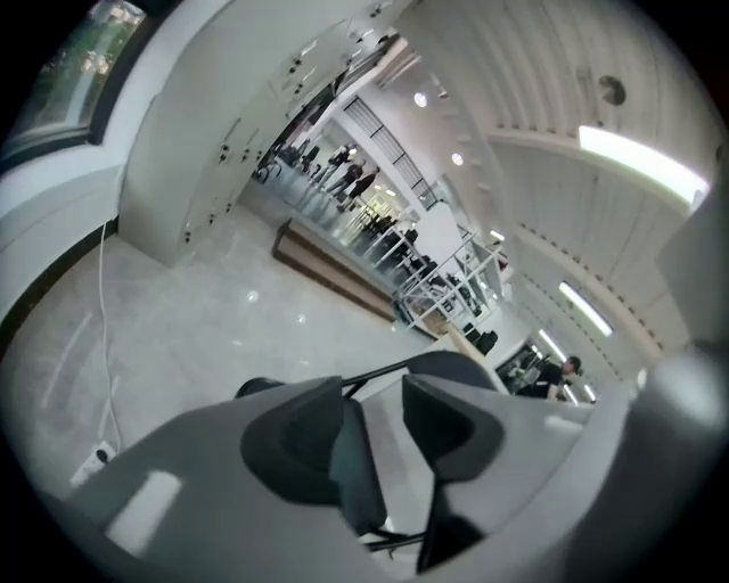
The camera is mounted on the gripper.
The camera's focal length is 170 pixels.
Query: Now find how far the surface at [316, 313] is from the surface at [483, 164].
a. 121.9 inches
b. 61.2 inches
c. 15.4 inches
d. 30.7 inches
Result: a
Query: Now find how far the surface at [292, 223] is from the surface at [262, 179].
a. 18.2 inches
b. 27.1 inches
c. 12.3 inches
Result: b
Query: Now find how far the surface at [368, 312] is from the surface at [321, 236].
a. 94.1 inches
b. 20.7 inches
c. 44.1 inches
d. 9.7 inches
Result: c
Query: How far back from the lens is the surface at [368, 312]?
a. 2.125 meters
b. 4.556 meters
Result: a
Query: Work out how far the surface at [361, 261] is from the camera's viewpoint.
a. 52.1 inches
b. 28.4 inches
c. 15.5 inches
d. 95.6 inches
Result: d
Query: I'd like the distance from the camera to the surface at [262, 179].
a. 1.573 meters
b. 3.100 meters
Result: a
